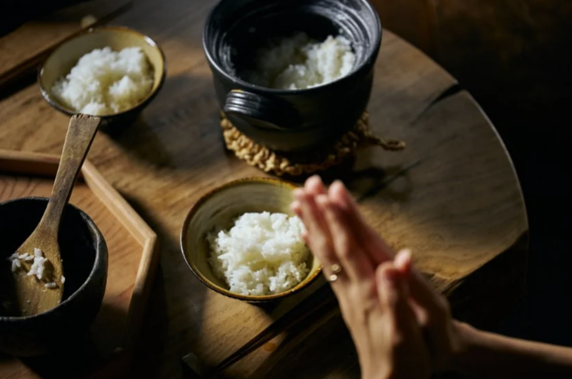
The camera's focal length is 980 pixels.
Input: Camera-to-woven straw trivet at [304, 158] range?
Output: 93.8 centimeters
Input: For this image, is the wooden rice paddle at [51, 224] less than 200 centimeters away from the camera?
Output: Yes
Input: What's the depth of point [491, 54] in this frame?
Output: 125.1 centimeters
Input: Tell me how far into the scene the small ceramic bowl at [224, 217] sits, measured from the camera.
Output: 86.8 centimeters
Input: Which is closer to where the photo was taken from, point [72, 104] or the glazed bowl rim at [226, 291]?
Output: The glazed bowl rim at [226, 291]
